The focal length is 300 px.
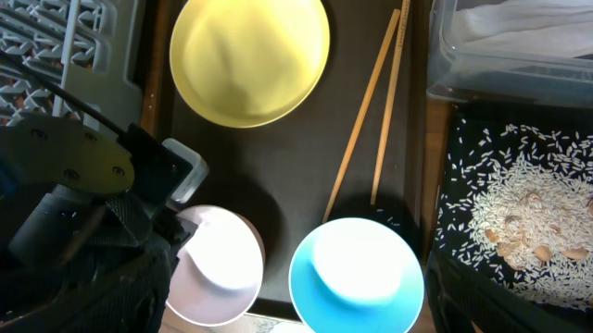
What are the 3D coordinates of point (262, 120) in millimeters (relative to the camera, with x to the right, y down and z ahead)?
(-34, -49, 330)

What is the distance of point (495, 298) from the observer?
0.064m

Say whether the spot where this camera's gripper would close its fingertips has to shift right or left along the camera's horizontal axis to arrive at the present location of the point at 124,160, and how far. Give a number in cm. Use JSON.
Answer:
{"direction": "left", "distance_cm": 9.8}

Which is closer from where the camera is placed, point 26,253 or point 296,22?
point 26,253

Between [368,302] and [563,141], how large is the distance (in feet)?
0.803

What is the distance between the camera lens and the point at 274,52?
341 millimetres

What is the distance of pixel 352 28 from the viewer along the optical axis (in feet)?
1.077

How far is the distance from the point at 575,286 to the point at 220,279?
1.155 ft

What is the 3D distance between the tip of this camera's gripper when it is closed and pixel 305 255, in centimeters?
20.8

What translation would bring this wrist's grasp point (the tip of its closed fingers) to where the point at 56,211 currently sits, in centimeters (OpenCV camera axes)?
(-11.1, -1.3, 4.5)

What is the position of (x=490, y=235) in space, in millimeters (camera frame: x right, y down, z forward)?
(192, 69, 291)

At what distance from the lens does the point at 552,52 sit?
0.273 meters

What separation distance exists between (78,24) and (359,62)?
283 mm

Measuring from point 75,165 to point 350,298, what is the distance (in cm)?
27.3

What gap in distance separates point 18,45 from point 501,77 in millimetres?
588

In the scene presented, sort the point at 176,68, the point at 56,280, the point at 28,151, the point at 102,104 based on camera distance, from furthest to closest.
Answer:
the point at 176,68, the point at 102,104, the point at 56,280, the point at 28,151

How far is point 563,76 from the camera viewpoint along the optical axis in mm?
233

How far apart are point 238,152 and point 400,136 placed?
179mm

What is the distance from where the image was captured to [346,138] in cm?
32.3

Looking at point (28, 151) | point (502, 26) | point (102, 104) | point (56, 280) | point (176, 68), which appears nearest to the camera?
point (28, 151)

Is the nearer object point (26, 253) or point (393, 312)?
point (26, 253)

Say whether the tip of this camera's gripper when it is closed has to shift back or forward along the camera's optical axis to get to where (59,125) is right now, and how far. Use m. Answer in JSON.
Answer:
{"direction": "forward", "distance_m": 0.059}

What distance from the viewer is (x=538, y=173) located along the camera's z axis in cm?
28.6

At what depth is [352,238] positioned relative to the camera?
309 millimetres

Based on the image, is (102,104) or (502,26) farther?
(102,104)

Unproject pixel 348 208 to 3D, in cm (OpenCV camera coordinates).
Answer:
(5.8, 4.6, 31.9)

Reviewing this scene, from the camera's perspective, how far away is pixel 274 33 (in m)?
0.342
